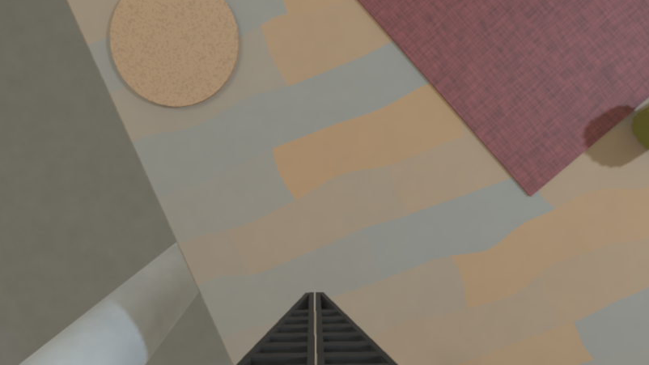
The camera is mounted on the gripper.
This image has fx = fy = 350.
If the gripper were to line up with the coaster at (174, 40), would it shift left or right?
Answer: left
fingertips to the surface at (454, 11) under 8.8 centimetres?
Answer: no
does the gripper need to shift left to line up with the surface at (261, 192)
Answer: yes
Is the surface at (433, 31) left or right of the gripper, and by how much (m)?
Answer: 0.080 metres right
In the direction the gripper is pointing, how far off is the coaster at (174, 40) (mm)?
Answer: 118 millimetres
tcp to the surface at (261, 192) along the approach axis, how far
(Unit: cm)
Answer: 12.1 centimetres
